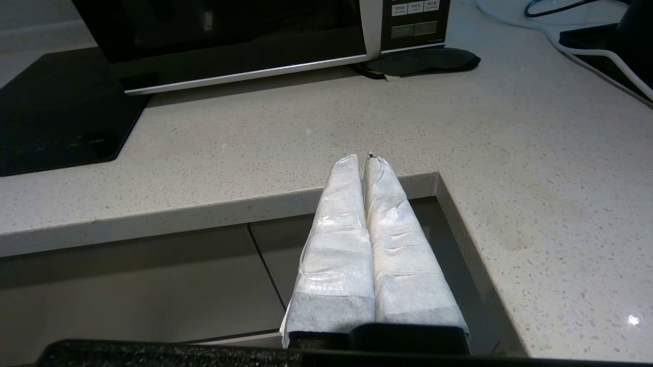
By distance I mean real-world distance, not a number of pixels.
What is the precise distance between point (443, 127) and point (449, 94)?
0.08 m

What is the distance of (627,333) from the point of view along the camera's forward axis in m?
0.22

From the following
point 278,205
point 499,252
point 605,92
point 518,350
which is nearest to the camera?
point 518,350

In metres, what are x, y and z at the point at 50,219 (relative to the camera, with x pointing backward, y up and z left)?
(-0.358, -0.041, 0.303)

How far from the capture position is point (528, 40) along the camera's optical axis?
52.9cm

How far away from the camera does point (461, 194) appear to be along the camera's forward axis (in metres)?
0.32

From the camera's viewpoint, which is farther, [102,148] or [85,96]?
[85,96]

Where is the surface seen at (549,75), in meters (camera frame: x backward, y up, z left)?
(-0.452, 0.148, -0.308)

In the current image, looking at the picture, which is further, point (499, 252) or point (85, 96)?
point (85, 96)

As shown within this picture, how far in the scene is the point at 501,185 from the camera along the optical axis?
32.5 centimetres

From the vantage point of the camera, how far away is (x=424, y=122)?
40.7cm

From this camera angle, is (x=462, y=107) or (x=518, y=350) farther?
(x=462, y=107)

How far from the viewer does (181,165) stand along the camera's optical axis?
399 mm

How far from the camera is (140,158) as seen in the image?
418 millimetres

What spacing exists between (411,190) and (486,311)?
13.2 centimetres

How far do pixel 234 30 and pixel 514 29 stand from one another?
1.534ft

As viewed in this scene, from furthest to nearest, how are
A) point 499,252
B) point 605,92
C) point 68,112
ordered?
point 68,112
point 605,92
point 499,252

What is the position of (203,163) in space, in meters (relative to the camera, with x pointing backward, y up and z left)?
(-0.397, 0.023, 0.149)

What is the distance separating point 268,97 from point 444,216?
300 mm

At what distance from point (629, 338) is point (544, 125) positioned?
23.9cm

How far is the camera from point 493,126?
387 mm

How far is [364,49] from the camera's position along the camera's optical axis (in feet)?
1.55

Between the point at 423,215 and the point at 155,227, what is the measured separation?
29.7cm
